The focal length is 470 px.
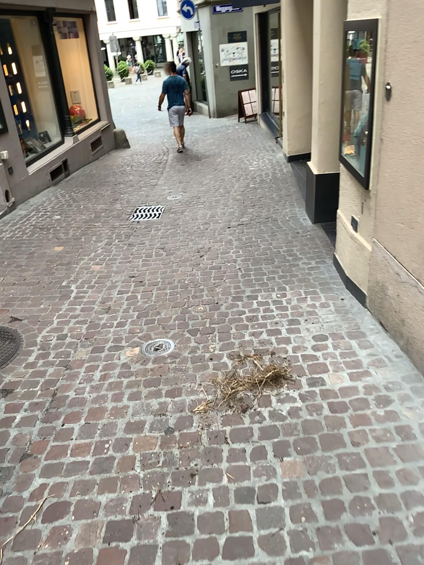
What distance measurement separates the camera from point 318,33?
13.3ft

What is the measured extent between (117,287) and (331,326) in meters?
1.75

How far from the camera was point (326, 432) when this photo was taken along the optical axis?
2.06 meters

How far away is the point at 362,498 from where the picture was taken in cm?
172

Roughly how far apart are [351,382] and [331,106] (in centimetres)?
276

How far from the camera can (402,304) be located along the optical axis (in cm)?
247

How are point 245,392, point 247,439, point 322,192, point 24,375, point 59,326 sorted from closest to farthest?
point 247,439 < point 245,392 < point 24,375 < point 59,326 < point 322,192

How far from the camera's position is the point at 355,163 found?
3107 millimetres

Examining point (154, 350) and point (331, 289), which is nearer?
point (154, 350)

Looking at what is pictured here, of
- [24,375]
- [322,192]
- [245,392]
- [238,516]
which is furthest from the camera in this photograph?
[322,192]

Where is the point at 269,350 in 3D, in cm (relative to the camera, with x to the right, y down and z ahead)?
(34, 43, 272)

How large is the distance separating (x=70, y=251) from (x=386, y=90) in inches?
128

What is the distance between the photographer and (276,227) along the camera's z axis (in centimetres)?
470

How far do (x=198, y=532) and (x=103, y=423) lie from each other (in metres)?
0.80

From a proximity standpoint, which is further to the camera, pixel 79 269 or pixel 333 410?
pixel 79 269

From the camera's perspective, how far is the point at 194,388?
2467 mm

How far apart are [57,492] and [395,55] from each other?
2.45 metres

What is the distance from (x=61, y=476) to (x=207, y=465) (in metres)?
0.63

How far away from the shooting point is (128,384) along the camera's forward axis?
8.43 ft

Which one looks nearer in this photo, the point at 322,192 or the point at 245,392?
the point at 245,392

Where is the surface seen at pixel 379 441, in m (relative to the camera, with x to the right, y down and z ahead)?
(0.71, 0.69, 1.97)

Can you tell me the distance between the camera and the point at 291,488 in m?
1.82

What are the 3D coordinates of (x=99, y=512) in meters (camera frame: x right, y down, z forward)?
(-0.43, 0.91, 1.82)
